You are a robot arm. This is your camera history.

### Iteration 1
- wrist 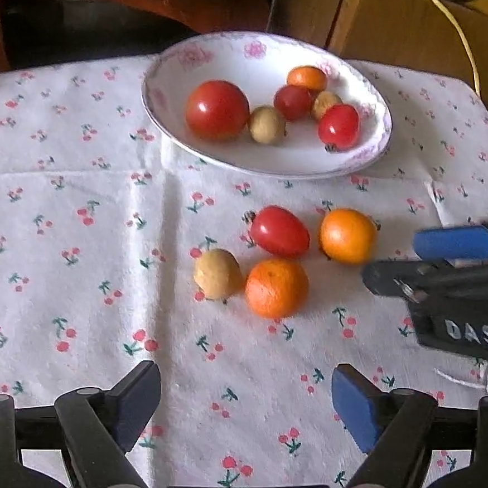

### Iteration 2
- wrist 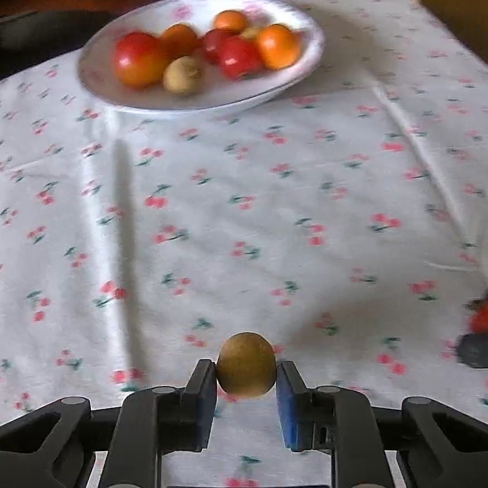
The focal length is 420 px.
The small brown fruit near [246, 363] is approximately 0.8 inches in width.
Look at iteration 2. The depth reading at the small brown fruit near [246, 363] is 5.5 inches.
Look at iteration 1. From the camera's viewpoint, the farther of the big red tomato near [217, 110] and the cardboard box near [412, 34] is the cardboard box.
